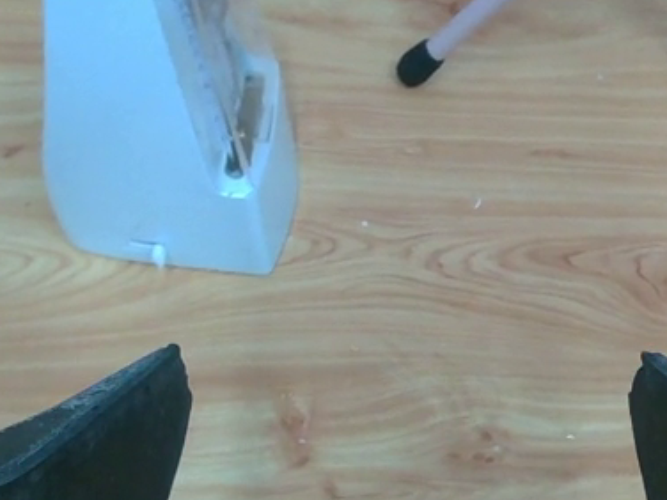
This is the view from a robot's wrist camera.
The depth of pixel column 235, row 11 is 12.2 in.
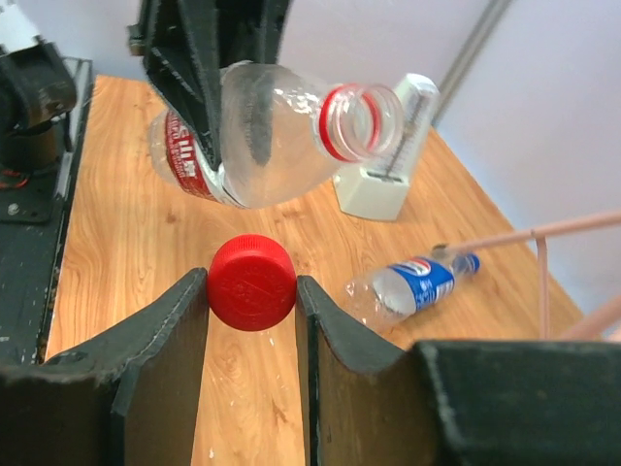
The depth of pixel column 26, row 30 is 15.0 in.
